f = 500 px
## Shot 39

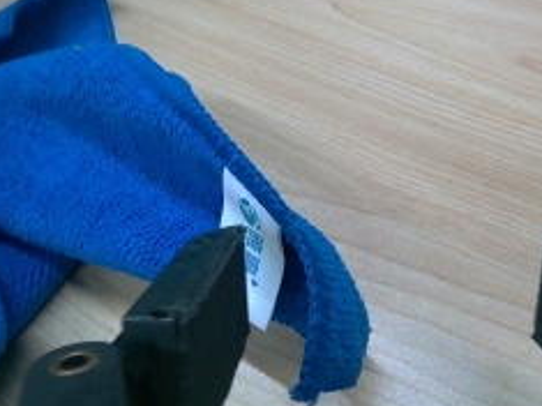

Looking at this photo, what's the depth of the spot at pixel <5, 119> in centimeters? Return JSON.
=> {"result_cm": 18.9}
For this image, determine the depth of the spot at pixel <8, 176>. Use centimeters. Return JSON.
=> {"result_cm": 18.2}
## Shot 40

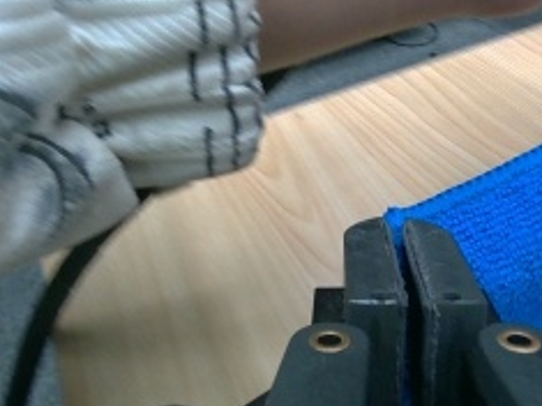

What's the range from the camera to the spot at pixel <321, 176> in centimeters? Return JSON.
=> {"result_cm": 28.7}
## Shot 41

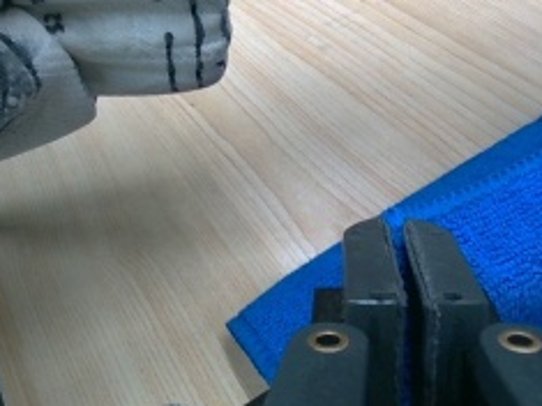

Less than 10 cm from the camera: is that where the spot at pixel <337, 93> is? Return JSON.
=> {"result": false}
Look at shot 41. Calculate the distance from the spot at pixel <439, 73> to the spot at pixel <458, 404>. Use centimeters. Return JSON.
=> {"result_cm": 21.8}
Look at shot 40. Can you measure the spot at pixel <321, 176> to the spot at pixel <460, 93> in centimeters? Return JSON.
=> {"result_cm": 12.0}
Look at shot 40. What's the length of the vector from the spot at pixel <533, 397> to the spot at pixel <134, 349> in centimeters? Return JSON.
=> {"result_cm": 19.8}
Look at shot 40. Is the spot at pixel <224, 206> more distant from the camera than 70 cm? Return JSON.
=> {"result": false}
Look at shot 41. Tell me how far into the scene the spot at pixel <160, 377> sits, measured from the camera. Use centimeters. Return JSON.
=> {"result_cm": 17.3}
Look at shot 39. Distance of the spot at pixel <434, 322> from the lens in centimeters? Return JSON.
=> {"result_cm": 13.4}
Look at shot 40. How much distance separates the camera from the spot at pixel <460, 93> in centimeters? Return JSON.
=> {"result_cm": 32.4}
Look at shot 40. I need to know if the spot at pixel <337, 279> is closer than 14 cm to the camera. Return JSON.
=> {"result": false}
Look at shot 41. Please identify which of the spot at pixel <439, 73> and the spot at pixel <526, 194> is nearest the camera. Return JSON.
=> {"result": "spot at pixel <526, 194>"}
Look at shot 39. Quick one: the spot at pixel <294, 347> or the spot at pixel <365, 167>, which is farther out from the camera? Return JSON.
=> {"result": "spot at pixel <365, 167>"}
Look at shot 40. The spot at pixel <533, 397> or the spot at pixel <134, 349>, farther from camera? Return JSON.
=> {"result": "spot at pixel <134, 349>"}
